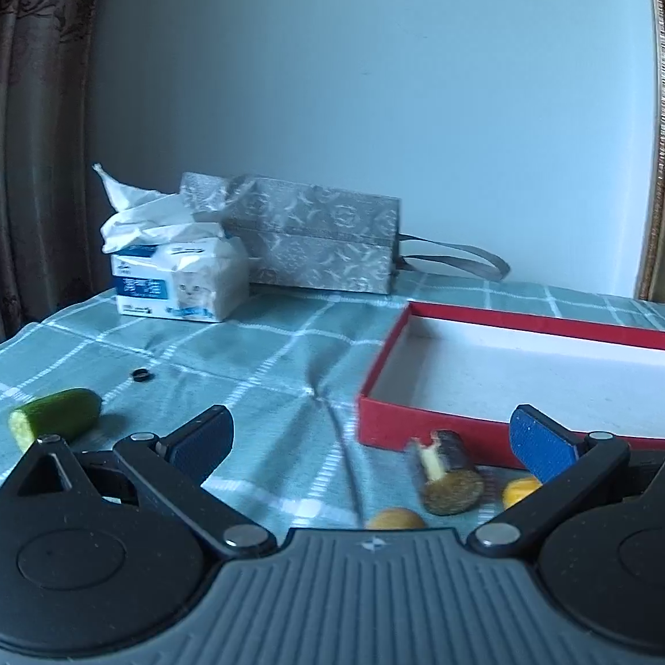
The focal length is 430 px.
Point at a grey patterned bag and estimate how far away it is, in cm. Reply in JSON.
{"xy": [305, 235], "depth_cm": 51.7}
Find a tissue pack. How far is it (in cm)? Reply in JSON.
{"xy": [197, 279], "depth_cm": 39.9}
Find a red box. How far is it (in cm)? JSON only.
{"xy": [449, 368], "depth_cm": 35.4}
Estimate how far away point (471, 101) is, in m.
0.70
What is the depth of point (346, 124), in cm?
76.2
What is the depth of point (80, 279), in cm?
93.8
